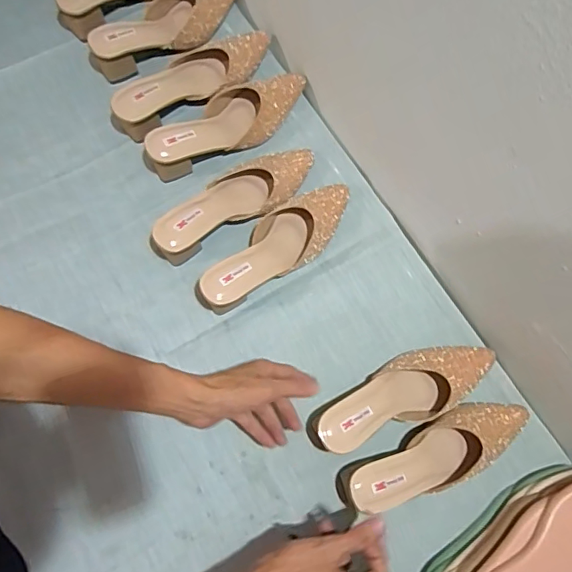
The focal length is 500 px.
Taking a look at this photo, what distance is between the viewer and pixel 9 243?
0.70 meters

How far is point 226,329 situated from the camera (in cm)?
68.8

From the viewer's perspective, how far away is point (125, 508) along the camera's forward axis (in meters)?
0.63

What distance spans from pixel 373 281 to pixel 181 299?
268 mm

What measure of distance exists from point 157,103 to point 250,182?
0.18 meters

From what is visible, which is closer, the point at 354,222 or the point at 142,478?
the point at 142,478

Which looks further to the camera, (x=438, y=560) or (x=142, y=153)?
(x=142, y=153)

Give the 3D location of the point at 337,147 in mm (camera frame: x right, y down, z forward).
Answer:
(78, -210, 766)

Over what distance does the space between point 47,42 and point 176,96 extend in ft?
0.95

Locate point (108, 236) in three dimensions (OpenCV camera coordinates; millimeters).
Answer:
(-255, -71, 713)

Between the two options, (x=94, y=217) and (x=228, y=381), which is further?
(x=94, y=217)

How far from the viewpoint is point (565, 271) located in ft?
1.65

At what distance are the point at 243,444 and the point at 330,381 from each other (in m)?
0.14

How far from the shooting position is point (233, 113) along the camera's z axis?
751 mm

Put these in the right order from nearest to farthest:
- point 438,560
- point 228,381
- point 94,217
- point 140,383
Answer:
1. point 140,383
2. point 228,381
3. point 438,560
4. point 94,217

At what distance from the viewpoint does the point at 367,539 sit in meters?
0.53

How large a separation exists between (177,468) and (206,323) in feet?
0.63

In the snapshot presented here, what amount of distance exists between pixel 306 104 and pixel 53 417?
0.57 m

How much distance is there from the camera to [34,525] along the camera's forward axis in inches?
23.75

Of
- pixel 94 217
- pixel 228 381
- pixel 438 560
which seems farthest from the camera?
pixel 94 217

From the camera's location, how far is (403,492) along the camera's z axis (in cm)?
60.4

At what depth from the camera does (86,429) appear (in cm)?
63.6

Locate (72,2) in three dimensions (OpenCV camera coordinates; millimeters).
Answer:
(-322, -428, 751)
